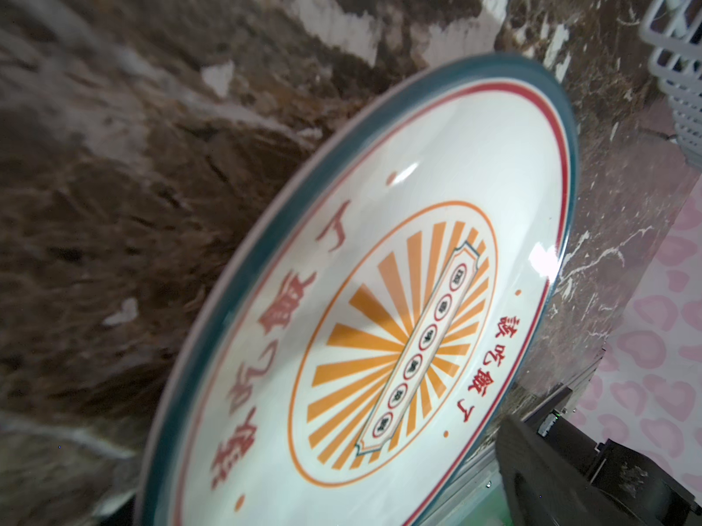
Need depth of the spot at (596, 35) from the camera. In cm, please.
The camera is 13.2 centimeters from the spot at (596, 35).
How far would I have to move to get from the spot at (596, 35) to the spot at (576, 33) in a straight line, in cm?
~2.0 centimeters
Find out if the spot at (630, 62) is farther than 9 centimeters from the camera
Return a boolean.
True
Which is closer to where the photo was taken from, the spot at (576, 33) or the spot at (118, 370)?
The spot at (118, 370), it seems.
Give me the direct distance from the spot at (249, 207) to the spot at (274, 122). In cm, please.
I'd say 2.0 centimeters.
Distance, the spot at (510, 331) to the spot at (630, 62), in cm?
Close to 16.1 centimeters.
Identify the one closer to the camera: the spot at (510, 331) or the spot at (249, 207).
The spot at (249, 207) is closest.
